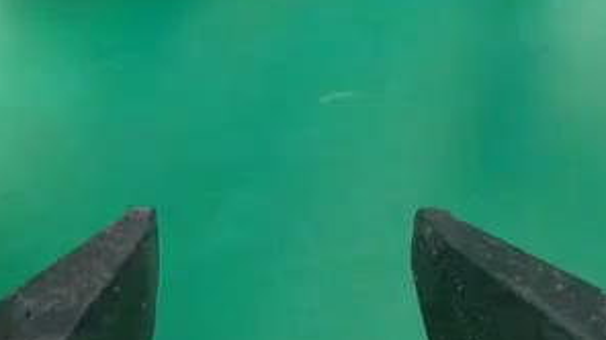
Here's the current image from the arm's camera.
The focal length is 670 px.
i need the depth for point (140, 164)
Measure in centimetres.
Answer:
Point (140, 164) sits about 31.1 cm away.
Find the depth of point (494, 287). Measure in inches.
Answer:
3.3 in, roughly.
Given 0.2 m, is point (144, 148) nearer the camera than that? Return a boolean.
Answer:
False
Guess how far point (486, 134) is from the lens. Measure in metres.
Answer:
The depth is 0.331 m.
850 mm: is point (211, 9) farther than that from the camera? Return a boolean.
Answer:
False
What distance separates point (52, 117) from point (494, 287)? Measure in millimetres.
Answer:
That's roughly 286 mm.
